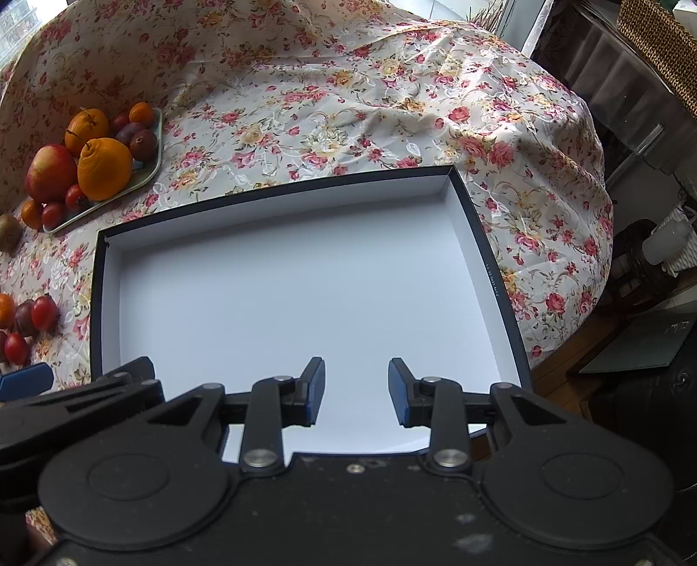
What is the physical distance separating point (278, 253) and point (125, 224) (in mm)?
143

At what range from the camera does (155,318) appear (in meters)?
0.24

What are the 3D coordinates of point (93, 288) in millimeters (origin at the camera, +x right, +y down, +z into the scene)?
(-219, 3, 204)

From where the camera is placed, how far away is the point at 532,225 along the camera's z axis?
12.02 inches

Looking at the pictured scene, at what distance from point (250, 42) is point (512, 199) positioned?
39.9 centimetres

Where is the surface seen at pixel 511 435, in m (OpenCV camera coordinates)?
(0.034, 0.033, 0.060)

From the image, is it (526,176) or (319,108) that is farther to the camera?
(319,108)

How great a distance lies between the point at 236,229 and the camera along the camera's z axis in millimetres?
270

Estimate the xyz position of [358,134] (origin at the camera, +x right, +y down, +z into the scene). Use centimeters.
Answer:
(0.1, -16.0, 31.9)

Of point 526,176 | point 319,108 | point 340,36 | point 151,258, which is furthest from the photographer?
point 340,36

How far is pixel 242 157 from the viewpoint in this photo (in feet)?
1.00

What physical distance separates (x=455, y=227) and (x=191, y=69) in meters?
0.38

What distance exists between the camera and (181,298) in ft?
0.81

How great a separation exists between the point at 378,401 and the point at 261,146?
27.4cm

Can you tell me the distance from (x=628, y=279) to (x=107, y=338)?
0.99m

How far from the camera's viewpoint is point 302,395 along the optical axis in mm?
93

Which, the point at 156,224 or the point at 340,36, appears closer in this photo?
the point at 156,224

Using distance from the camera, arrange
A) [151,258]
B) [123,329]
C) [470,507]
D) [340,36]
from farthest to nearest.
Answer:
1. [340,36]
2. [151,258]
3. [123,329]
4. [470,507]

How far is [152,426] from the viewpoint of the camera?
0.189 ft

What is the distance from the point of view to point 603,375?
53.8 centimetres

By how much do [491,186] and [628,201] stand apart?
0.50 m

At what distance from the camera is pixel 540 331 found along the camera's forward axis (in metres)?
0.27

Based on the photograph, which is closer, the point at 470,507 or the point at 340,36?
the point at 470,507
